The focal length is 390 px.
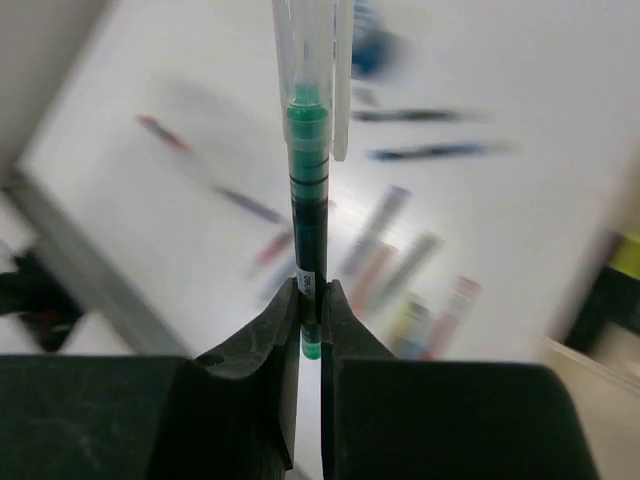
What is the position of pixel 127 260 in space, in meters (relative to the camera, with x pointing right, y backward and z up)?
(-0.294, -0.570, -0.034)

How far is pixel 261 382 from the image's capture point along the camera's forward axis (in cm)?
5.1

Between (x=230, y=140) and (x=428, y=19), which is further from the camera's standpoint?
(x=230, y=140)

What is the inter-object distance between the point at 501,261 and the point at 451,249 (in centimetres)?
4.8

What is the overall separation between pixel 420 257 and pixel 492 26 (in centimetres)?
26.0

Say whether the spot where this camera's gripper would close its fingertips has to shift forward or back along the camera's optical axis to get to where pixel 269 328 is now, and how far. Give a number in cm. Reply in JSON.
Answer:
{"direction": "back", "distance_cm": 5.3}

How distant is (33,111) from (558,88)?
856mm

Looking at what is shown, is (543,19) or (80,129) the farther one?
(80,129)

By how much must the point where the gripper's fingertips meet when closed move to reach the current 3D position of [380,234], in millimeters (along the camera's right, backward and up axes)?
(62, -278, 22)

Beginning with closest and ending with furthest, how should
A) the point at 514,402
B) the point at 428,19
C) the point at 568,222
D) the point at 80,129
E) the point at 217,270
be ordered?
the point at 514,402 < the point at 568,222 < the point at 428,19 < the point at 217,270 < the point at 80,129

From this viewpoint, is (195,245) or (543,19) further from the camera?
(195,245)

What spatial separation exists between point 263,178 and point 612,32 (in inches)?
15.54

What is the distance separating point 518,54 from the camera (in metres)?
0.401

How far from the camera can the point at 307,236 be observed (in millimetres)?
120

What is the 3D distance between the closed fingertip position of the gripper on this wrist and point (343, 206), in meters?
0.306

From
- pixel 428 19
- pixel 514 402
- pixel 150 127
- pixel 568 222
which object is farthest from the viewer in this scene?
pixel 150 127

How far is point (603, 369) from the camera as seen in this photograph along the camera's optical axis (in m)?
0.324

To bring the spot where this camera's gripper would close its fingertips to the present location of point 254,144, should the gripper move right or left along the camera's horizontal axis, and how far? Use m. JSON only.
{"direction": "left", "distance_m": 0.091}

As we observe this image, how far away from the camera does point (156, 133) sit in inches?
23.11

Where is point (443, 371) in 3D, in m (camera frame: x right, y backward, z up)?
(0.010, -0.034, -0.012)

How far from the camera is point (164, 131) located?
1.909 ft

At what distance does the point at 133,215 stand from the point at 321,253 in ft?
1.771

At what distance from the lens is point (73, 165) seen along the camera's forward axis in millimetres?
656

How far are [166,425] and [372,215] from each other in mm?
410

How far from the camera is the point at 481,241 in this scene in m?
0.387

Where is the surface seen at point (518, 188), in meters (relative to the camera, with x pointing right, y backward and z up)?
(0.185, -0.381, 0.048)

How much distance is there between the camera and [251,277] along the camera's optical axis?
0.482 meters
